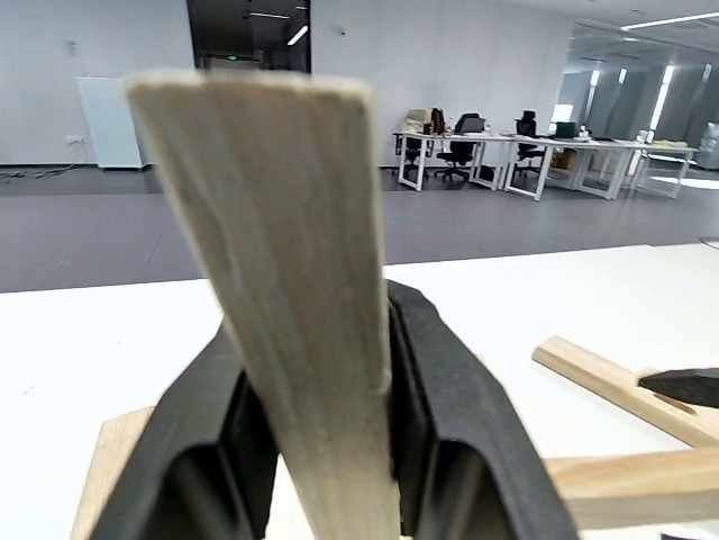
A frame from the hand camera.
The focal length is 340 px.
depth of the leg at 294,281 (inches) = 2.1
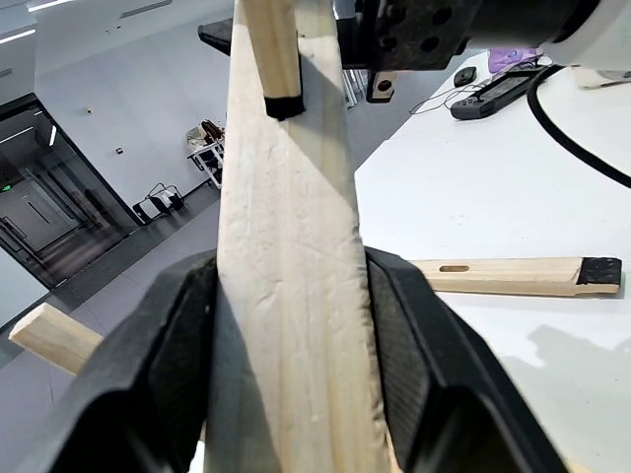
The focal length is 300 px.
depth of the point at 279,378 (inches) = 2.7
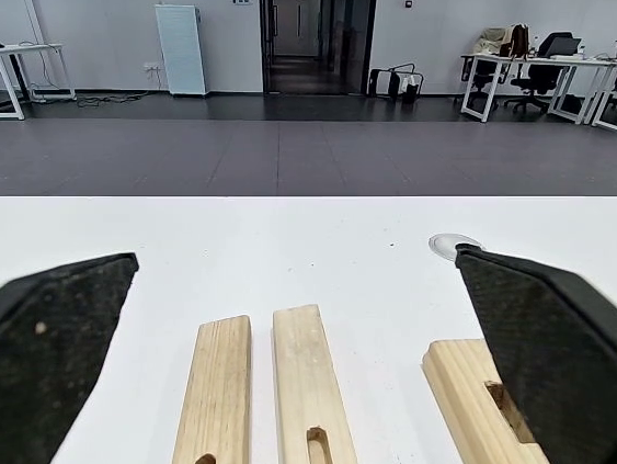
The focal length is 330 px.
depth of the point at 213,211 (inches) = 18.1
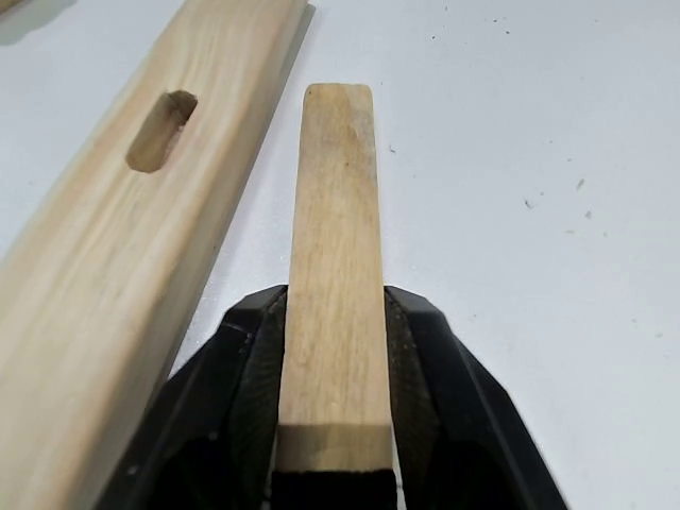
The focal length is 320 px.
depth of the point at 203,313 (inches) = 3.7
